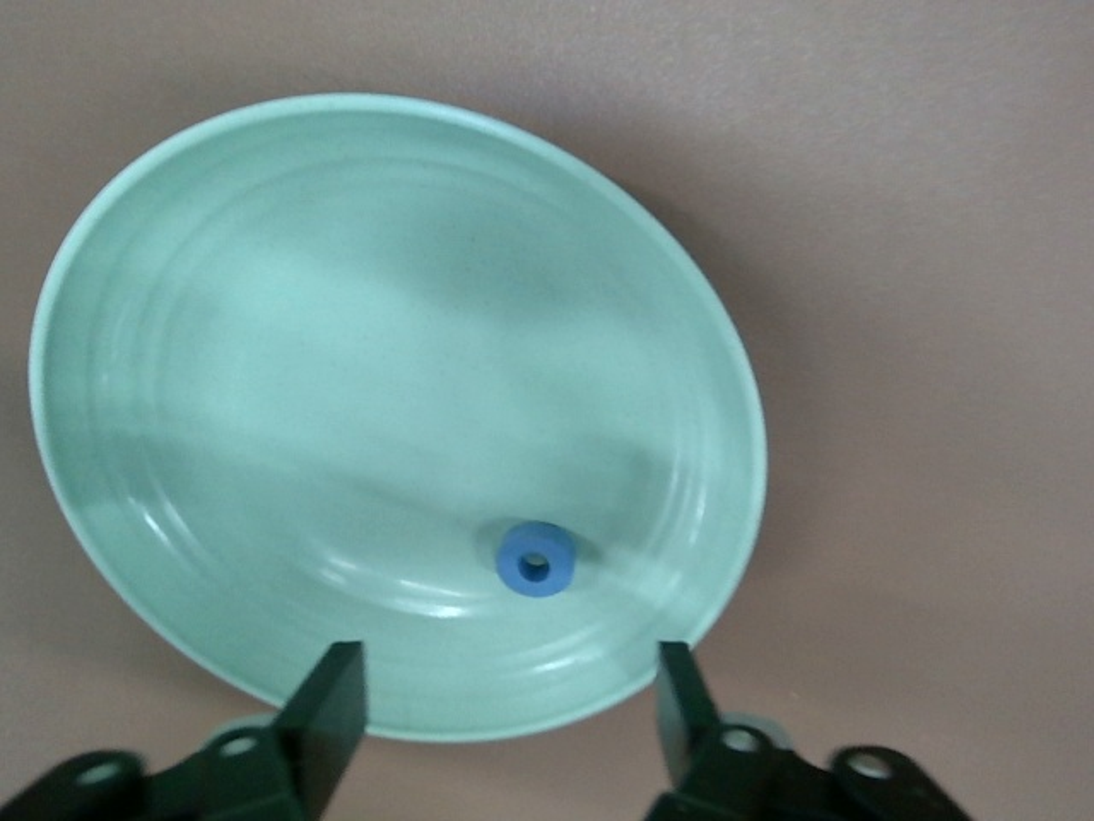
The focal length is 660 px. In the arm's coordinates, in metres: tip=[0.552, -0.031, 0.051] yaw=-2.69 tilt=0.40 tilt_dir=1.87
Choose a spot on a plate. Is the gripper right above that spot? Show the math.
Plate: at (207, 342)
Going straight down, the gripper lands at: (527, 545)
Offset right in the image ≈ -0.090 m
Offset up in the image ≈ 0.065 m
Image right, in the arm's axes = (cos(yaw), sin(yaw)) = (cos(-2.69), sin(-2.69)) = (-0.900, -0.436)
Image up, in the arm's axes = (-sin(yaw), cos(yaw)) = (0.436, -0.900)
Move = offset right × image right + offset up × image up = -0.090 × (-0.900, -0.436) + 0.065 × (0.436, -0.900) = (0.109, -0.019) m
New position = tip + move = (0.552, -0.031) + (0.109, -0.019) = (0.661, -0.050) m
Length of the move = √(0.109² + (-0.019)²) = 0.111 m
Lined up (within 0.02 m)? 0.111 ≥ 0.02, so no
